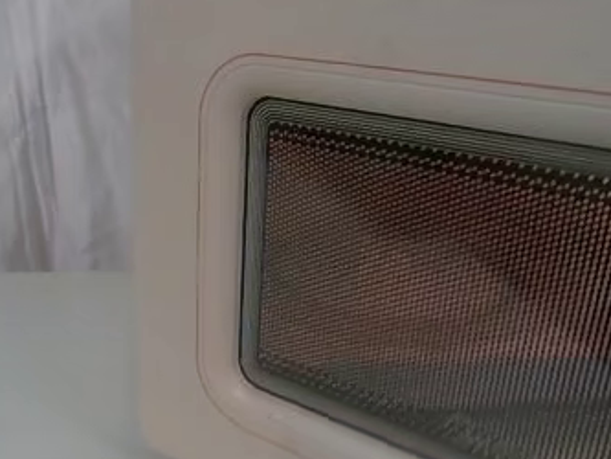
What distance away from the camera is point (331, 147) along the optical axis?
0.847 ft

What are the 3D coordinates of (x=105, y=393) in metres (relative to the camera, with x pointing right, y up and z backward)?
(-0.122, -0.100, -0.431)

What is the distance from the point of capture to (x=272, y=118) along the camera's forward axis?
26.8 cm

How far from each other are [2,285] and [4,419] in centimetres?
19.9

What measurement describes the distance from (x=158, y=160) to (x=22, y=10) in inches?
15.33

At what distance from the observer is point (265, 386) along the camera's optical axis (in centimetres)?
30.2

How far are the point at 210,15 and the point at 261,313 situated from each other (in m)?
0.116

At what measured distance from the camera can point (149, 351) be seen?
1.074 feet

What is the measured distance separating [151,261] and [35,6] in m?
0.391

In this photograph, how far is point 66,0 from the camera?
61.0 centimetres

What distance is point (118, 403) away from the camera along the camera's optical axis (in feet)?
1.389

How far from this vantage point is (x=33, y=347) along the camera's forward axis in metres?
0.479

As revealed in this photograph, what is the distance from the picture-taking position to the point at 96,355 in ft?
1.555

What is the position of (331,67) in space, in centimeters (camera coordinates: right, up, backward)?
(0.8, 5.3, -24.2)

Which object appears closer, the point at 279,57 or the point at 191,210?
the point at 279,57

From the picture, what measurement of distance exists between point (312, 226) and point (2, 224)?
47.3cm

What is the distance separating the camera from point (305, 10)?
0.796 feet

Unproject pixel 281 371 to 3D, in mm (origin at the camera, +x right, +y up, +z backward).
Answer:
(-10, -58, -294)
